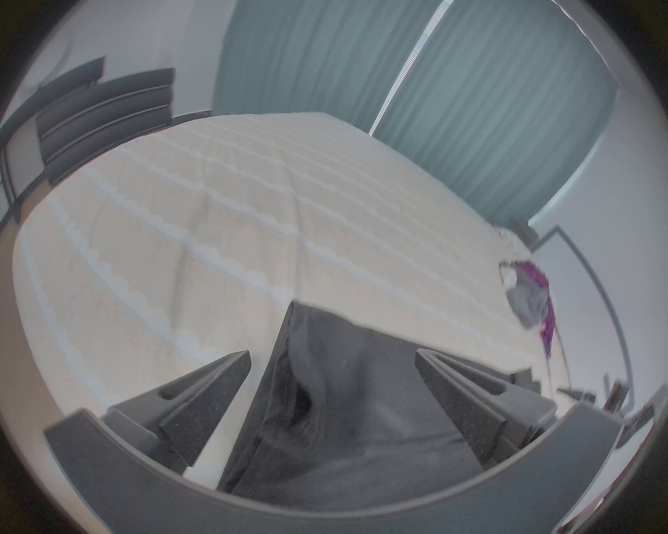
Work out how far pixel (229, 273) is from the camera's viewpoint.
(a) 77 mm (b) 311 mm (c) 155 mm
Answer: c
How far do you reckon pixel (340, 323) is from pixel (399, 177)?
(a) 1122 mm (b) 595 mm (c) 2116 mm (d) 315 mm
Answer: b
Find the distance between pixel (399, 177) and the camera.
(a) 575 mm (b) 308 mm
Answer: a
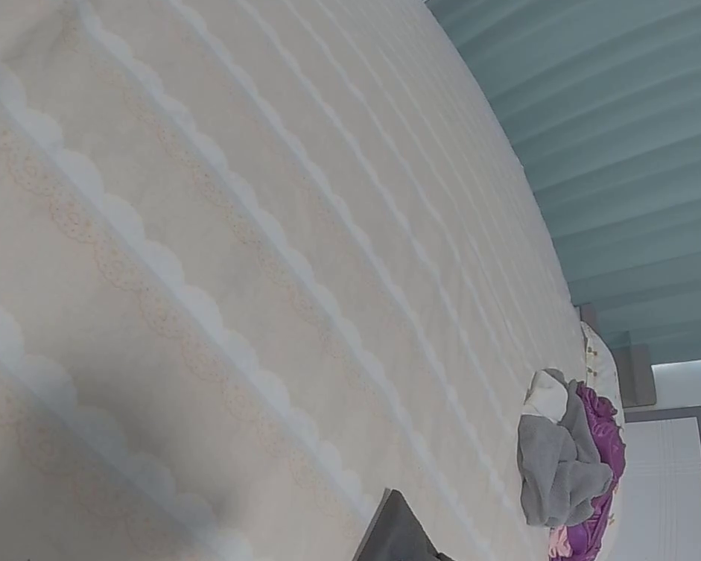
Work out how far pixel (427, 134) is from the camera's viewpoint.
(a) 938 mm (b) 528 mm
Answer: b
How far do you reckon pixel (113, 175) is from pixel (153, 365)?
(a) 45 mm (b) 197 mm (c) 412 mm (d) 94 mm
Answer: d
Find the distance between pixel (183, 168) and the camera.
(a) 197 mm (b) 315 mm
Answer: a
